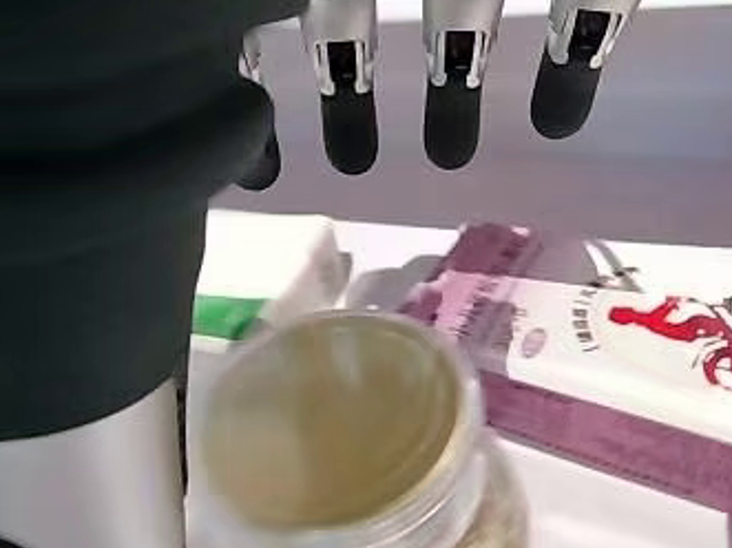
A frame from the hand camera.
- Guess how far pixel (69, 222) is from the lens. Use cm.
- 5.0cm
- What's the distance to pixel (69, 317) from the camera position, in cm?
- 5.4cm
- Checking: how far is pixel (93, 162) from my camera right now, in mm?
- 50mm
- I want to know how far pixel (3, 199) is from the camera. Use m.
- 0.048m
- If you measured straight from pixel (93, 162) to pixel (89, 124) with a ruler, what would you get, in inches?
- 0.1in
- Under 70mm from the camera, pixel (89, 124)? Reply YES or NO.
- YES
